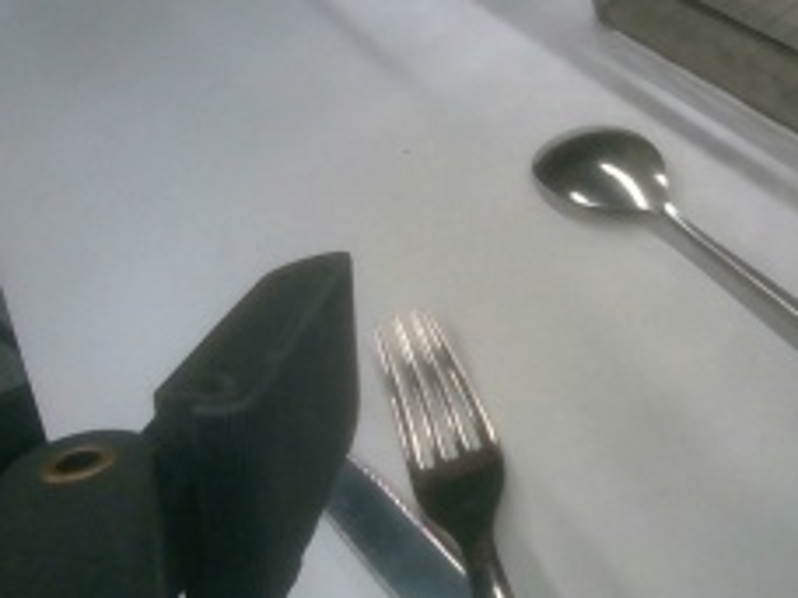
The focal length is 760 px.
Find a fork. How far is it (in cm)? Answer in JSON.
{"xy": [449, 438], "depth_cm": 19.9}
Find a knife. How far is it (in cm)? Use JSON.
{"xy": [407, 557], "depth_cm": 18.0}
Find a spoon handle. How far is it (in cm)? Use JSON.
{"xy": [782, 302], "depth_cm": 21.1}
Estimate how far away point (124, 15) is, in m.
0.367
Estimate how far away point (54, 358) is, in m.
0.239
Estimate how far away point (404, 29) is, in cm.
32.4
